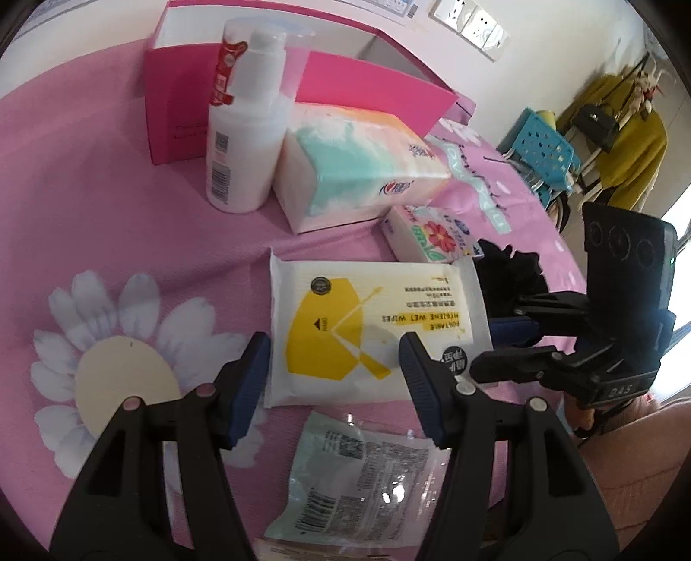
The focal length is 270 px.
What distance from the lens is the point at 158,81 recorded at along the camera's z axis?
94mm

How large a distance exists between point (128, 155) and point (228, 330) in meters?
0.161

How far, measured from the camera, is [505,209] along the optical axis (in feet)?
1.040

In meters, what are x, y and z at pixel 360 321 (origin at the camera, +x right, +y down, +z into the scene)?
(0.012, 0.024, 0.129)

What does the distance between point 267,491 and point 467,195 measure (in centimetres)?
32.2

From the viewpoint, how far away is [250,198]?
15.0 cm

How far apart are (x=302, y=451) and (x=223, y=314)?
0.252 feet

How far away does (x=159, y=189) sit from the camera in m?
0.142

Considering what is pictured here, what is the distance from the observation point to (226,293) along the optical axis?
0.429 feet

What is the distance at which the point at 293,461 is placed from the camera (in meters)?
0.101

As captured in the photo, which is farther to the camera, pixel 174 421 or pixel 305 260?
pixel 305 260

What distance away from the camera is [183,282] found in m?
0.123

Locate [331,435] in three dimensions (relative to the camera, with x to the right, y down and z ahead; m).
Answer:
(-0.002, 0.076, 0.108)

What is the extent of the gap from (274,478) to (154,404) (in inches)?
2.61

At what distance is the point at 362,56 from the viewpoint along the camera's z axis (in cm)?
28.5

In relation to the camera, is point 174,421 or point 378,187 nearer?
point 174,421

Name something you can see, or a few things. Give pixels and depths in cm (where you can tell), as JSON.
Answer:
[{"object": "pink cloth", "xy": [87, 194]}, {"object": "white pump bottle", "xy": [245, 141], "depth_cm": 11.3}, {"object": "clear printed packet", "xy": [367, 475]}, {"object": "open pink box", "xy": [353, 80], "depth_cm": 15.8}, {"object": "small flowered tissue pack", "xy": [432, 234], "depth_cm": 17.2}, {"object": "wet wipes pack", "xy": [371, 332], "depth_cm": 12.7}]

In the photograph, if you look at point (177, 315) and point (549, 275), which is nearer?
point (177, 315)
